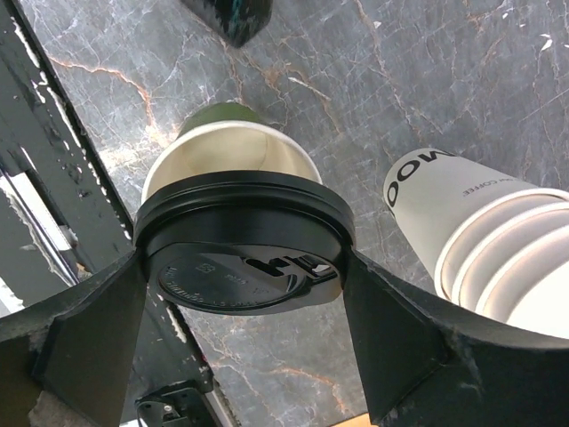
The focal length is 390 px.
the black lid measured width (metres): 0.077
the black lid z distance from camera (metres): 0.119
